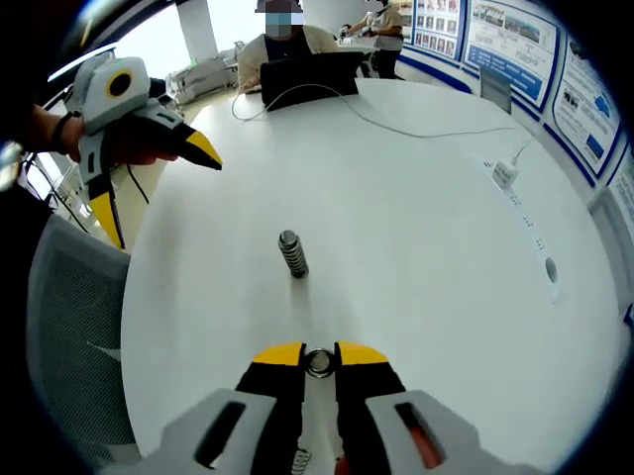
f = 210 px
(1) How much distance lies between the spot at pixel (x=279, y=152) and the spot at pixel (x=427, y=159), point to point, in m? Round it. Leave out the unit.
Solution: 0.22
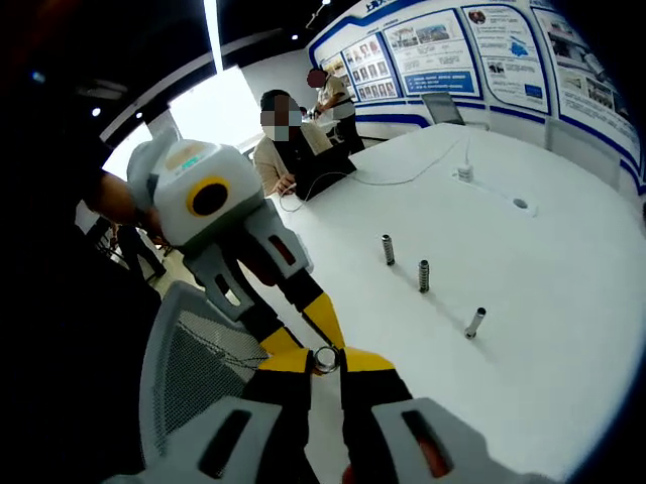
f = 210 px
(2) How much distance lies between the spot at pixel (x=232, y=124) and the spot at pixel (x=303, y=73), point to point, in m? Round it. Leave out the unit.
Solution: 1.89
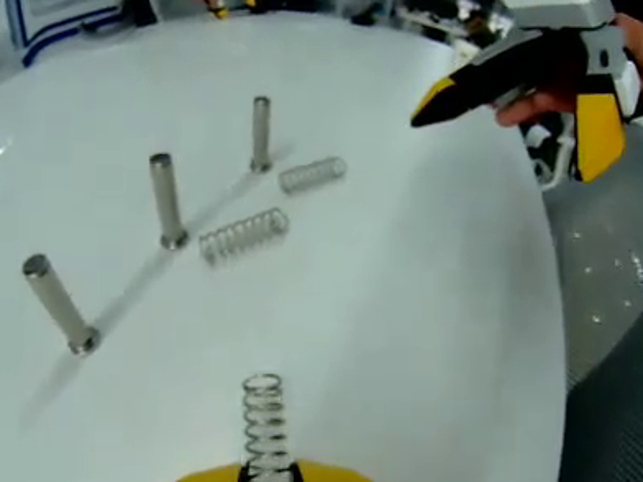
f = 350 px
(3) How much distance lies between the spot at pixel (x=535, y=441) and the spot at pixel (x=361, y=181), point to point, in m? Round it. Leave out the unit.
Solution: 0.21
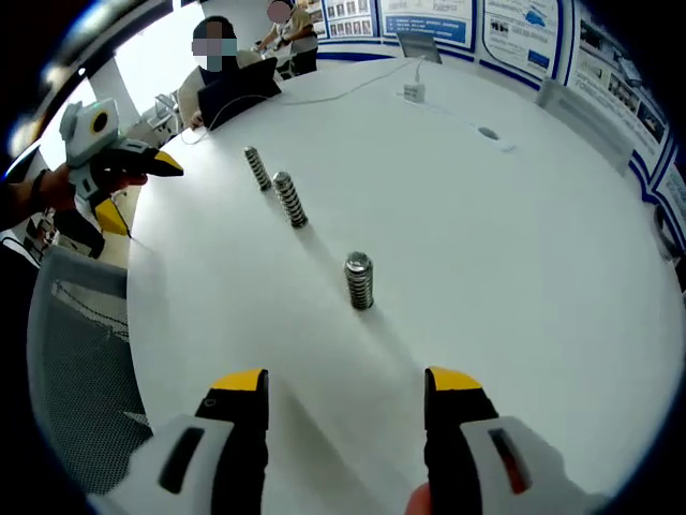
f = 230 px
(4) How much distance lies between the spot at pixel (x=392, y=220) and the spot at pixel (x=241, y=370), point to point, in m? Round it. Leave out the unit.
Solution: 0.18
